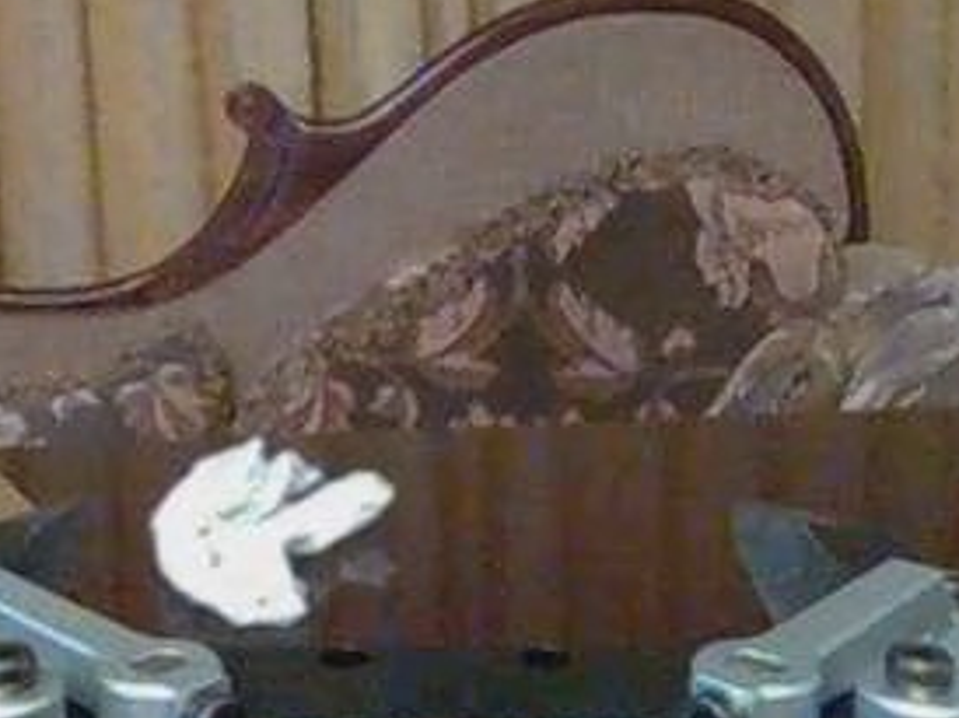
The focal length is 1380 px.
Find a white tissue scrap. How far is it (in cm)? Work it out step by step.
Location: (246, 509)
Edges: (192, 467), (309, 555)
Apparent span = √((309 − 192)² + (555 − 467)²) = 146 px
Physical span ≈ 5.5 cm
Distance = focal length × physical span / apparent span = 1380 × 5.5 / 146 = 52.0 cm
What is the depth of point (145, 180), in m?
2.35
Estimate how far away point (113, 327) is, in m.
1.77
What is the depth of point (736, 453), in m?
0.59
